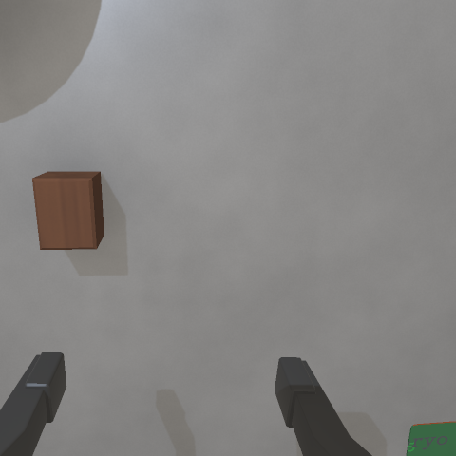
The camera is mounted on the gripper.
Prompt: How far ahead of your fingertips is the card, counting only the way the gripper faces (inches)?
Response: 3.1

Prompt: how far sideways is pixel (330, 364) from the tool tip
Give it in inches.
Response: right 3.7

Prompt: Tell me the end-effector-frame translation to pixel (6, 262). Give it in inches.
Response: left 3.5, up 0.3 and forward 3.0

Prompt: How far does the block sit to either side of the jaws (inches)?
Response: left 1.8

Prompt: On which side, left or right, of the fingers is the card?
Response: right

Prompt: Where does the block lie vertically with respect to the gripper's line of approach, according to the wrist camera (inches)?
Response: up 1.7

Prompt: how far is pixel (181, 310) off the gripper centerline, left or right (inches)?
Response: right 0.2

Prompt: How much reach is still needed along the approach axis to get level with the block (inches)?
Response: 2.1

